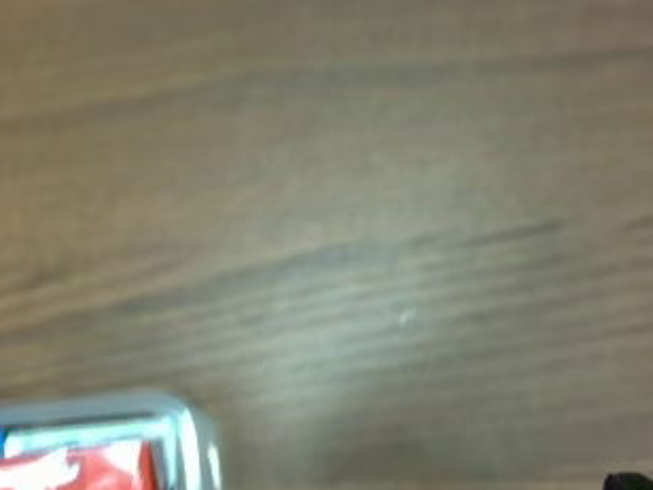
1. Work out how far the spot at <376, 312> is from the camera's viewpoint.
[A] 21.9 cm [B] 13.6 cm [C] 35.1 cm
[C] 35.1 cm
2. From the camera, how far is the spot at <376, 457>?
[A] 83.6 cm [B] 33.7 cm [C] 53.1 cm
[B] 33.7 cm
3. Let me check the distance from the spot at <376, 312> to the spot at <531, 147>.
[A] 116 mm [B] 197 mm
[A] 116 mm
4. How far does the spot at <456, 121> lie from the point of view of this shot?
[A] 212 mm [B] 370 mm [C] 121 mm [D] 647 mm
[B] 370 mm
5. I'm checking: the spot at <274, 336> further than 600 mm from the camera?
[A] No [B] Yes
[A] No
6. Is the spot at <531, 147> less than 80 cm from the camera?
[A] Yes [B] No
[A] Yes
